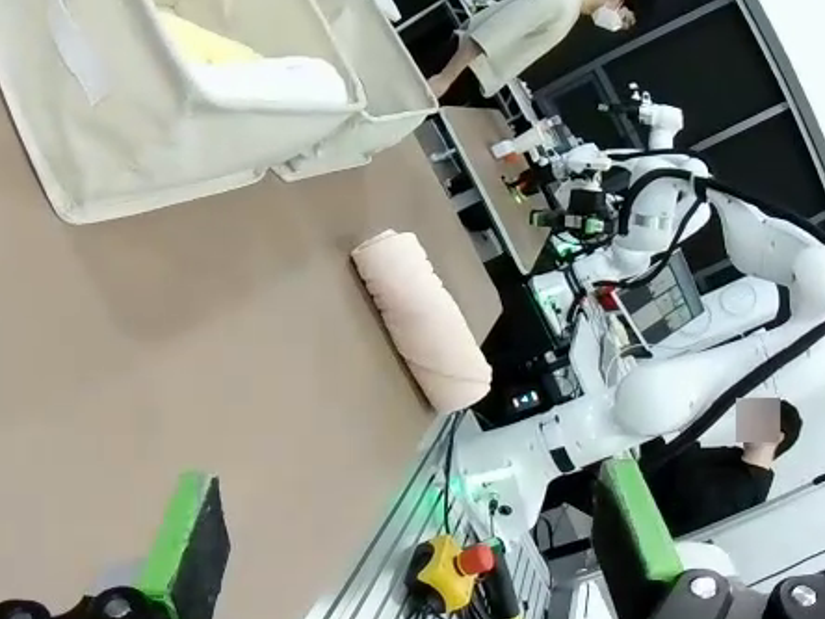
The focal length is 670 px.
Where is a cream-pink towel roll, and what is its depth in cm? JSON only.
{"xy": [420, 315], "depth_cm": 72.6}
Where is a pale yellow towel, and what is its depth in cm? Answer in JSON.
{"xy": [207, 38], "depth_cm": 52.6}
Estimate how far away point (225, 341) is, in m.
0.499
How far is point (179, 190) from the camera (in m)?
0.506
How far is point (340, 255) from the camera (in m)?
0.730
